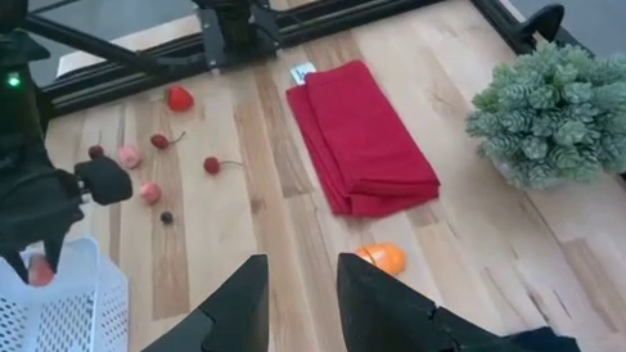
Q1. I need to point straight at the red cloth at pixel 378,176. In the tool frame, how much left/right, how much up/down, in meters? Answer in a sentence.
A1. The in-plane displacement from the gripper axis to the red cloth at pixel 378,176 amounts to 0.121 m to the right and 0.091 m down.

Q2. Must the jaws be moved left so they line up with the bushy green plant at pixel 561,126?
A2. No

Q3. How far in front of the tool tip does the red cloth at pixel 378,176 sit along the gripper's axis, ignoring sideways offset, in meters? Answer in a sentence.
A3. Along the gripper's pointing direction, the red cloth at pixel 378,176 lies ahead of the fingertips by 0.362 m.

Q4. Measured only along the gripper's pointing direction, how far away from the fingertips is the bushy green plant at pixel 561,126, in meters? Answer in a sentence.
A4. The forward offset of the bushy green plant at pixel 561,126 from the gripper's fingertips along the approach axis is 0.261 m.

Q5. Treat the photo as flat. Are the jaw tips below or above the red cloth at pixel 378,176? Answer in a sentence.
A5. The jaw tips appear below the red cloth at pixel 378,176 in the photo.

